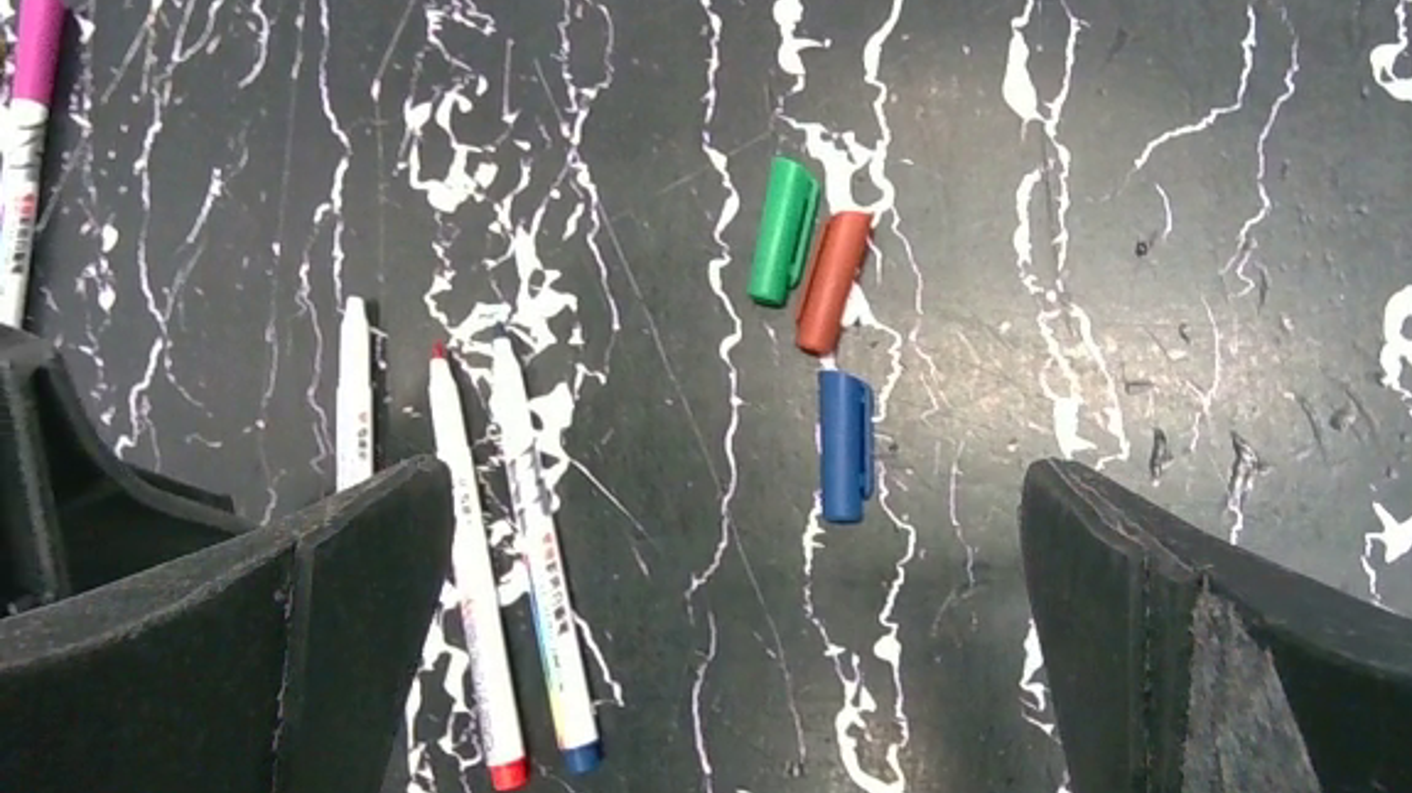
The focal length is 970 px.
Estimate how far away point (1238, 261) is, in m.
0.26
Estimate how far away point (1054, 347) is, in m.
0.27
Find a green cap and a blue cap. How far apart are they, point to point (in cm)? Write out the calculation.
Green cap: pixel (794, 187), depth ~ 27.9 cm
Blue cap: pixel (843, 394), depth ~ 26.8 cm
Offset across the image ~ 6.1 cm
Depth offset = 27.9 - 26.8 = 1.1 cm
Distance = sqrt(offset across the image**2 + depth offset**2) = sqrt(6.1**2 + 1.1**2) = 6.2 cm
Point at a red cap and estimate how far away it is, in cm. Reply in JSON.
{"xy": [509, 777], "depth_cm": 27.4}
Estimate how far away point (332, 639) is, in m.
0.10
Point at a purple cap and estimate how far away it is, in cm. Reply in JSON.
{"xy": [40, 25], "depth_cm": 34.4}
